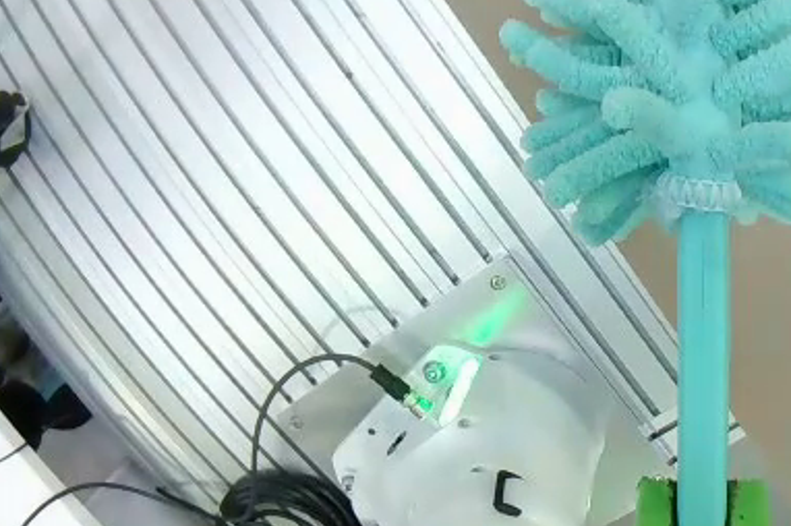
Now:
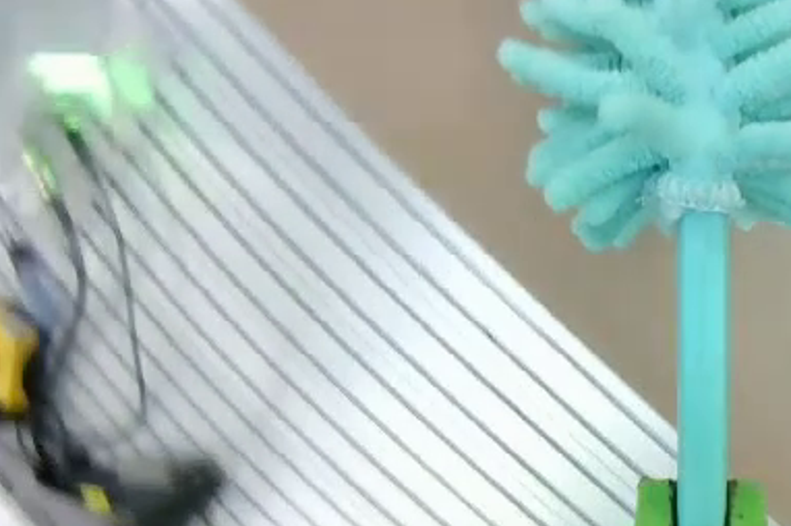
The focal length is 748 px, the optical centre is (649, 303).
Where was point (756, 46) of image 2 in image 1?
moved
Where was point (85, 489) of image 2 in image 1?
out of view
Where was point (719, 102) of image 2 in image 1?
moved
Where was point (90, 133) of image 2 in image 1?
out of view
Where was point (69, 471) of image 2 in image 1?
out of view
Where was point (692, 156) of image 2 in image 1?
moved
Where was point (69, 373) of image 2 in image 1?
out of view
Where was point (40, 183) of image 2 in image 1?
out of view
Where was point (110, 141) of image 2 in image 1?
out of view
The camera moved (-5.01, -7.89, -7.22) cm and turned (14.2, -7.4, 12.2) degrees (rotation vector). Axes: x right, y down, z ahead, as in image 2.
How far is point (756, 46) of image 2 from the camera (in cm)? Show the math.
In image 1: it moved, so can't triangulate
Depth by eye: about 12.8 cm
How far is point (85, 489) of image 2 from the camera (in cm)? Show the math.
In image 1: out of view, so can't triangulate
Depth by eye: about 55.6 cm
